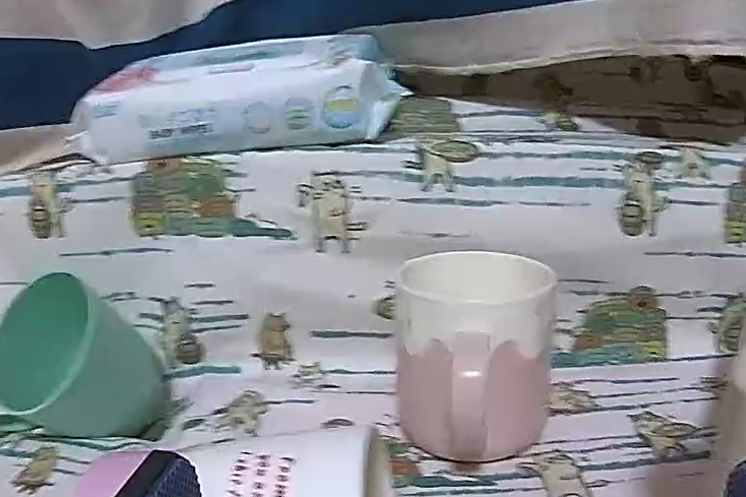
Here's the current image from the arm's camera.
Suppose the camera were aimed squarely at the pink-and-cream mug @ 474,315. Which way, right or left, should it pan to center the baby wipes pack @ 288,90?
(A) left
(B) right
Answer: A
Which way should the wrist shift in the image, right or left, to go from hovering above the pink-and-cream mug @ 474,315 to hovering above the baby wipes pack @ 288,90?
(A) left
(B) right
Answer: A
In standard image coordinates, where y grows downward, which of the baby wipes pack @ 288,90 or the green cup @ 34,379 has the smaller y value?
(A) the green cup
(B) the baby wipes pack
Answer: B
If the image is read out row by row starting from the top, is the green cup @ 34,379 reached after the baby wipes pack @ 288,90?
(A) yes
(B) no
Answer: A
